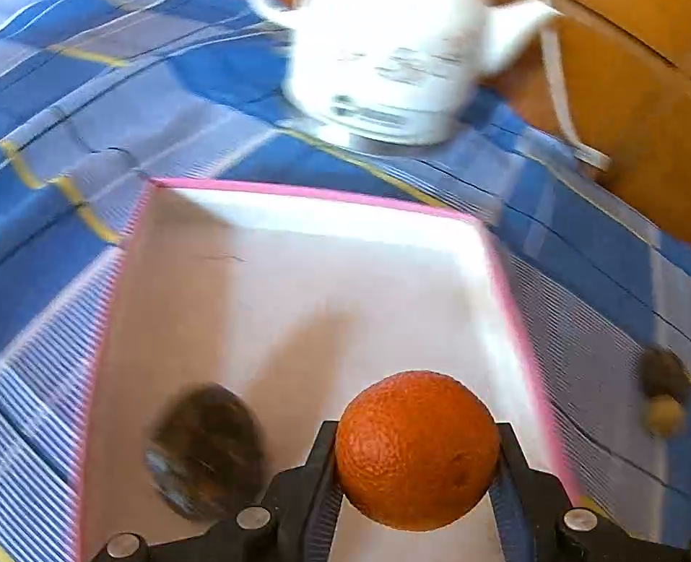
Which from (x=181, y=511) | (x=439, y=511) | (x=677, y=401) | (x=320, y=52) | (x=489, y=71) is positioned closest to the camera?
(x=439, y=511)

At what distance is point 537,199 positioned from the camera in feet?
1.13

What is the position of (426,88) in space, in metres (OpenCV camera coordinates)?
(0.053, -0.137, 0.290)

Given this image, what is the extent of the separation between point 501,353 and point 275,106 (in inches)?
10.30

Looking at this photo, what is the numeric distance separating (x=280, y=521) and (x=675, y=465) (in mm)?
272

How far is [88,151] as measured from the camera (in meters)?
0.26

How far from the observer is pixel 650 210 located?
42.9 centimetres

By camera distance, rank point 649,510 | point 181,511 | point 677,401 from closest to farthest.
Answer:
1. point 181,511
2. point 649,510
3. point 677,401

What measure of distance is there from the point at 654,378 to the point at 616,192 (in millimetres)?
291

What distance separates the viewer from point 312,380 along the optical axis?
19.4 centimetres

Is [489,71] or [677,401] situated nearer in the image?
[677,401]

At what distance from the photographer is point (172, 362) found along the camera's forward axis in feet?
0.60

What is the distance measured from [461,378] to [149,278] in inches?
6.41

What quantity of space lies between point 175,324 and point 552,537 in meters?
0.18

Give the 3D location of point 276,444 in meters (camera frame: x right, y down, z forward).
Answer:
(-0.030, 0.066, 0.171)

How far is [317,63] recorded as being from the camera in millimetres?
296

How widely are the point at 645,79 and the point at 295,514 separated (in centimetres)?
49.3

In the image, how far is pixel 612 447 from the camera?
207 millimetres

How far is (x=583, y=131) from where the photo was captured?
42.2 cm

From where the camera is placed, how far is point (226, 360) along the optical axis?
0.627ft

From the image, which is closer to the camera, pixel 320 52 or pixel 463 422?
pixel 463 422

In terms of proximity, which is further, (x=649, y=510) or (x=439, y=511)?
(x=649, y=510)

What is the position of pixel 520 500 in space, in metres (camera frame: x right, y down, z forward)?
(0.033, 0.043, 0.074)
